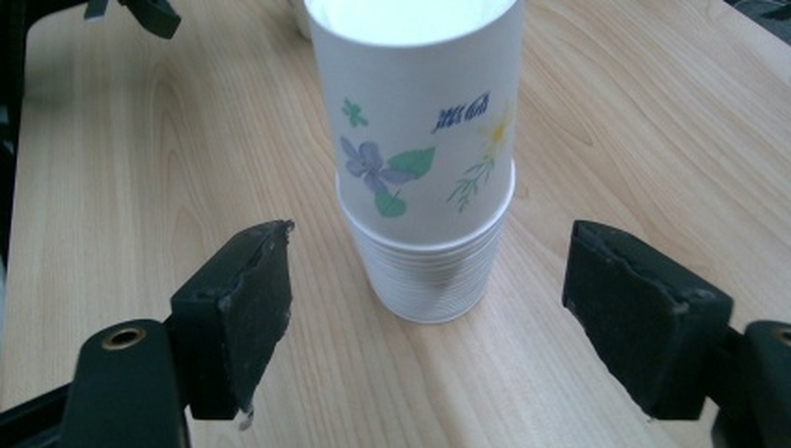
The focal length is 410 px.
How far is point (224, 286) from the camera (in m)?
0.069
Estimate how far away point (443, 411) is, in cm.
21.1
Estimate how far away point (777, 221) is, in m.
0.243
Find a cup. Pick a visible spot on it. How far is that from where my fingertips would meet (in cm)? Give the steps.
Where the fingertips would meet: at (426, 254), depth ≈ 11.2 cm
Cup: at (413, 111), depth ≈ 10.3 cm
Forward = object depth - fingertip depth = 10.3 - 11.2 = -0.9 cm
Right of the fingertips ≈ -0.4 cm
Down from the fingertips ≈ -3.7 cm
Total distance = √(forward² + right² + down²) = √((-0.9)² + (-0.4)² + (-3.7)²) = 3.8 cm
